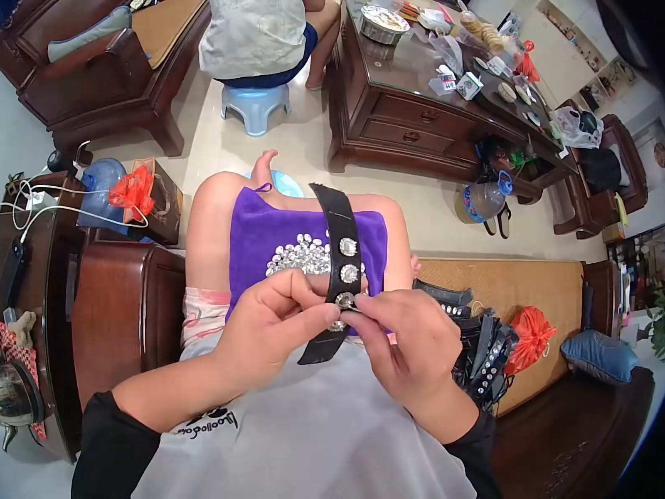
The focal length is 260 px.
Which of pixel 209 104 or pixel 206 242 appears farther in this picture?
pixel 209 104

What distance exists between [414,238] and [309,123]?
0.792 metres

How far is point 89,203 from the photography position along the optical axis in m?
0.493

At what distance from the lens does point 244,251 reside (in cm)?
38.0

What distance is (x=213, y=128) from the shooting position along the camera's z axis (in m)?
1.043

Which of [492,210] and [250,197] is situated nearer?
[250,197]

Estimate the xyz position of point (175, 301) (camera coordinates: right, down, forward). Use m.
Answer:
(-0.272, 0.093, 0.381)

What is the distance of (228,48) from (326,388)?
0.967m

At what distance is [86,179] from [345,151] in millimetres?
944

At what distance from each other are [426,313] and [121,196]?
0.769 metres

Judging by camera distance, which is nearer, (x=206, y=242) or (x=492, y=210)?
(x=206, y=242)

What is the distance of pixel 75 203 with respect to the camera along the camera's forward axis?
1.183ft

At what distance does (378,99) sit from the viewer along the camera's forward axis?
69.8 cm

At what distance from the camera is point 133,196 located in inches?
21.52

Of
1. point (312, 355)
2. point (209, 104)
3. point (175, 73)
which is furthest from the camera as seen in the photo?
point (209, 104)

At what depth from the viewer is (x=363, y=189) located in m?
1.110

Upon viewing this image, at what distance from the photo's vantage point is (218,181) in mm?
409

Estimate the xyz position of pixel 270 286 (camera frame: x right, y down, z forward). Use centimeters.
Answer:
(-4.8, 2.9, 19.3)

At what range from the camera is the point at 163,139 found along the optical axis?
801 millimetres

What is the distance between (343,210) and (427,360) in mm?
136

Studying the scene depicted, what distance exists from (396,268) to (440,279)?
0.881 ft

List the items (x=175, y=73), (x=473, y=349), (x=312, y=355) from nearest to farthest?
(x=312, y=355) < (x=473, y=349) < (x=175, y=73)

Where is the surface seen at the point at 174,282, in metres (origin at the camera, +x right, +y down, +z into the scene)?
(-0.271, 0.058, 0.380)
